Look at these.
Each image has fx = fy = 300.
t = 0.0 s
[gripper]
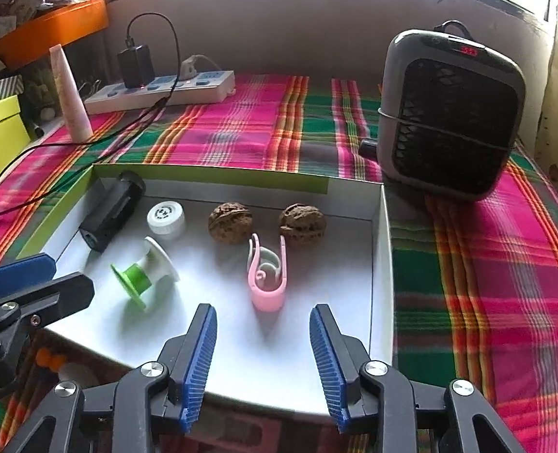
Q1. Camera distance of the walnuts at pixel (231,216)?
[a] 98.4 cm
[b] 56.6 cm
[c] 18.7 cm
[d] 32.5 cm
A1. c

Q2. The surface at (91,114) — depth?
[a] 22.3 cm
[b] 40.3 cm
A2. b

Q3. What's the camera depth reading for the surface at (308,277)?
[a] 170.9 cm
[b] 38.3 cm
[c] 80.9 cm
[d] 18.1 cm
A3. d

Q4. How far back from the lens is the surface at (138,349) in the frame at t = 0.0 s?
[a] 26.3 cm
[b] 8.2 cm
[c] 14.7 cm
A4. c

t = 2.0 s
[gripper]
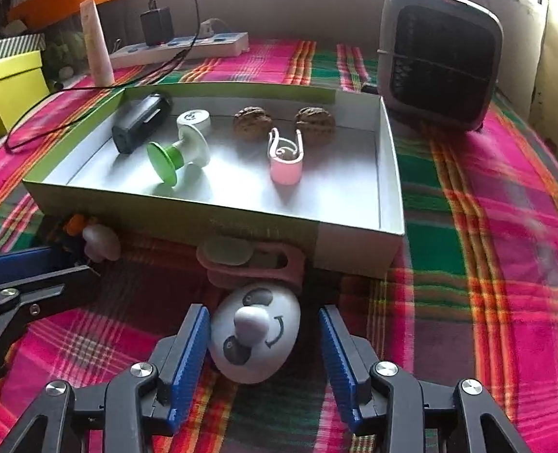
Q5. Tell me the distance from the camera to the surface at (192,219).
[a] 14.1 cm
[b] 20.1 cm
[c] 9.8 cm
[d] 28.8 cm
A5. a

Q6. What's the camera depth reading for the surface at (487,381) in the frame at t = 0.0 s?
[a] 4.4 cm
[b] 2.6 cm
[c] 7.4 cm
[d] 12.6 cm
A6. d

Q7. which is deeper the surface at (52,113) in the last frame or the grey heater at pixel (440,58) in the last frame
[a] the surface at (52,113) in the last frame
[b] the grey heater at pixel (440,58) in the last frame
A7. a

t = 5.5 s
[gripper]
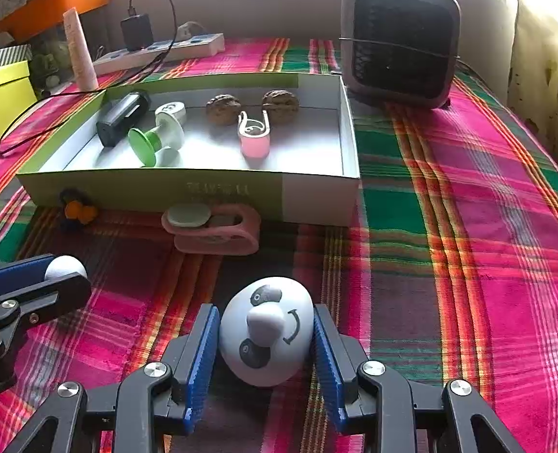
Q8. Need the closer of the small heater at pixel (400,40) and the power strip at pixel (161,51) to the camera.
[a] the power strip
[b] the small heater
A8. b

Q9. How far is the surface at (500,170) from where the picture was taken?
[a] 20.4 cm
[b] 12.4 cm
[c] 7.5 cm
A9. a

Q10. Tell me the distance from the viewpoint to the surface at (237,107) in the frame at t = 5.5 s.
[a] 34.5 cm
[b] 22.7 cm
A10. b

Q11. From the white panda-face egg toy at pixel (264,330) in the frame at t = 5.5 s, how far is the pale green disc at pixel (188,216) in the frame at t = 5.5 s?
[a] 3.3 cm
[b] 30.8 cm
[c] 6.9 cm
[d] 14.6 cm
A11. c

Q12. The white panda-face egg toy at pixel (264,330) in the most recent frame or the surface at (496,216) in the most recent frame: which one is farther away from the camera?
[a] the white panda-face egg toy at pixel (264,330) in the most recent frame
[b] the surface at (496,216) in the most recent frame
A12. b

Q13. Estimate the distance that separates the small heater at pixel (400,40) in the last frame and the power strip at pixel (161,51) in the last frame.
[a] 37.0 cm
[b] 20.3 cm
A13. a

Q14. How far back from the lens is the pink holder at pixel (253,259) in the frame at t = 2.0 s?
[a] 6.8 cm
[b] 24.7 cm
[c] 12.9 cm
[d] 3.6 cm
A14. c

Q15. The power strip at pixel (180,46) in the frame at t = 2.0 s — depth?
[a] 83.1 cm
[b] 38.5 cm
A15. b

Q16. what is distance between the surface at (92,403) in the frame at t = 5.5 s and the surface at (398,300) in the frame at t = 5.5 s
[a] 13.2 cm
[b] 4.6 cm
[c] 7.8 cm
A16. a

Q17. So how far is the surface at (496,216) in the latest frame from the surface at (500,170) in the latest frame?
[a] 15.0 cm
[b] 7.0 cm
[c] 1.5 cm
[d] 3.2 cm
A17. b

